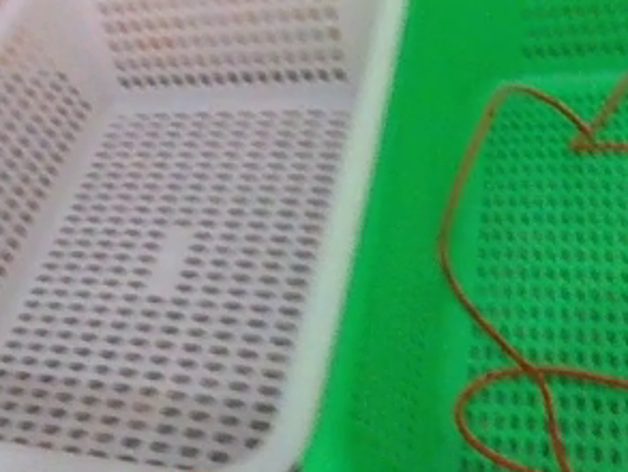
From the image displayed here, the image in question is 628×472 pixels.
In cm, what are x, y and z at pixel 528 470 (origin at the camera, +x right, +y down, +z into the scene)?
(8.7, 9.7, 36.8)

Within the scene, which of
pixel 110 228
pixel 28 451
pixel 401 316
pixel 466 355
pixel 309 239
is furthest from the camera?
pixel 110 228

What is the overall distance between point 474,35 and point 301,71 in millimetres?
110

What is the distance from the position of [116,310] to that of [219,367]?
7.6 cm

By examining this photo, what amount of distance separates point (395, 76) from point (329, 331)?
0.152m

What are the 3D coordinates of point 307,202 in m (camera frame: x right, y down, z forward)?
(-0.005, -0.020, 0.495)

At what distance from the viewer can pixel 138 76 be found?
0.577 meters

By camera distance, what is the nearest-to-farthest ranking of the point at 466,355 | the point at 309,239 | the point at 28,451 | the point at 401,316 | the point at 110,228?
the point at 28,451, the point at 401,316, the point at 466,355, the point at 309,239, the point at 110,228

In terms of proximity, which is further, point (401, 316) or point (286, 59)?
point (286, 59)

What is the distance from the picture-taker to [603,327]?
0.413 m

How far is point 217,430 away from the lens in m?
0.411

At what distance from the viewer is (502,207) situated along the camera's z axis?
46.8cm

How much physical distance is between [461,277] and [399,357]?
0.084 m

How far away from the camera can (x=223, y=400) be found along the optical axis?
421 millimetres

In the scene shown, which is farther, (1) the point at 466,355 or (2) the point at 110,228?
(2) the point at 110,228

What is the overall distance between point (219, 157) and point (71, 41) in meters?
0.135

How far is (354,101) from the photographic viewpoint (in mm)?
540

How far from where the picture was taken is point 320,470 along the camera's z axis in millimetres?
293

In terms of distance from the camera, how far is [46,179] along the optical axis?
0.530 m

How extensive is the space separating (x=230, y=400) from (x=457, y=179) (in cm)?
17.3

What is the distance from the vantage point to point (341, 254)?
340 mm

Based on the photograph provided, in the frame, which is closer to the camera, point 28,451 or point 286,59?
point 28,451

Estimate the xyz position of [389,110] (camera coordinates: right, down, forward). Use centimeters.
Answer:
(3.4, -5.9, 39.8)
